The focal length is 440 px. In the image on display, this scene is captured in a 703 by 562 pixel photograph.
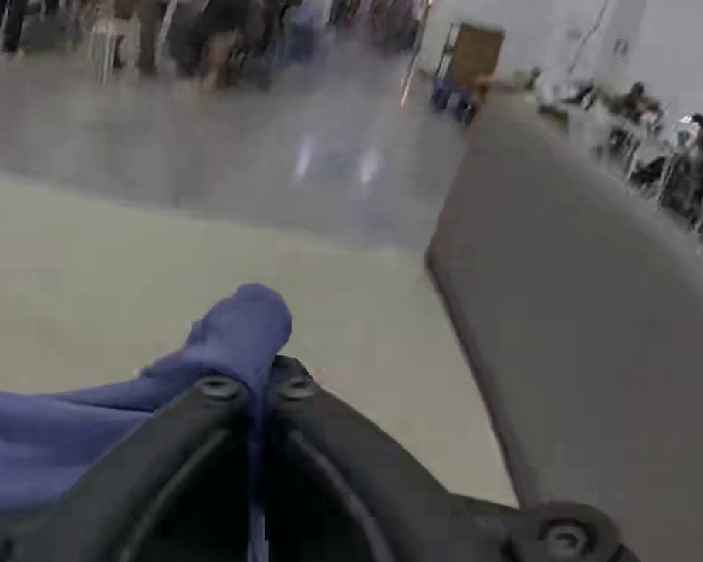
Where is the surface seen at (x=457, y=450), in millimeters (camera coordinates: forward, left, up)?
(820, -211, -331)

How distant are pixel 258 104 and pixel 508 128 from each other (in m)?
3.121

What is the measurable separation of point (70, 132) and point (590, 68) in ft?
23.563

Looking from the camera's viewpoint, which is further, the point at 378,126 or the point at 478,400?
the point at 378,126

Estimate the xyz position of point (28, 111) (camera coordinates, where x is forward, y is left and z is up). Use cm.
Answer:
(225.9, 219.1, 107.8)

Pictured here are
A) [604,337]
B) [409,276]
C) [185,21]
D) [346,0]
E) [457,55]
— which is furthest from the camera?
[346,0]

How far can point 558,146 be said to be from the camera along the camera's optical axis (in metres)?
0.792

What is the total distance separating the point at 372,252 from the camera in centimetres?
126.1

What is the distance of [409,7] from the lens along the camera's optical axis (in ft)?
19.534

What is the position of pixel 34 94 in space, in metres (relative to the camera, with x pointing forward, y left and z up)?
(2.470, 2.373, 1.322)

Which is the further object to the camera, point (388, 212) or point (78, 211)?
point (388, 212)

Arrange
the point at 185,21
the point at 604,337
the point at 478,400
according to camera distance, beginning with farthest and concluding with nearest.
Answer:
the point at 185,21, the point at 478,400, the point at 604,337

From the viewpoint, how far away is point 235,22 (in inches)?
120.75

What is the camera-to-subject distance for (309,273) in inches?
43.78

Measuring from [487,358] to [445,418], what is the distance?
6.59 inches

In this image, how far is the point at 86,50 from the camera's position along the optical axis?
3.521 metres

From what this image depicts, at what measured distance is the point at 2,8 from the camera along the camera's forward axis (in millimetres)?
2495

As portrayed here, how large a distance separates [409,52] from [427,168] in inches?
159.08

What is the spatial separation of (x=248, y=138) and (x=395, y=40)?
457.5 centimetres

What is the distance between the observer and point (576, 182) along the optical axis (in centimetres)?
73.3

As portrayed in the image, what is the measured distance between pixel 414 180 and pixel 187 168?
1661 mm

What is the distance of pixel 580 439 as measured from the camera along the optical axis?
65.6 cm

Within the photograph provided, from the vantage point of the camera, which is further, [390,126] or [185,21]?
[390,126]
